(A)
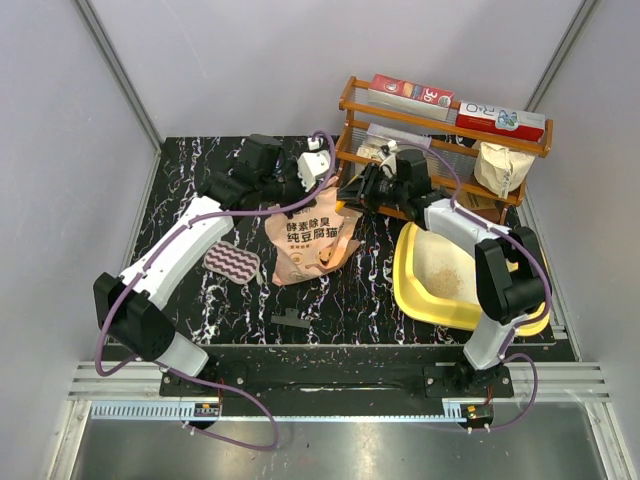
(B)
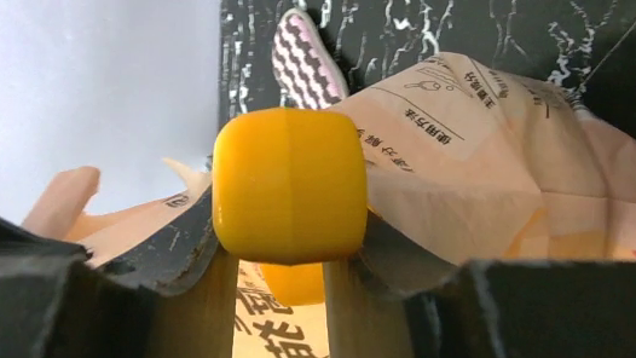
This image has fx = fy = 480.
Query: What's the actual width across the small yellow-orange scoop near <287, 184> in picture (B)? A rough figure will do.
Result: Approx. 27 mm
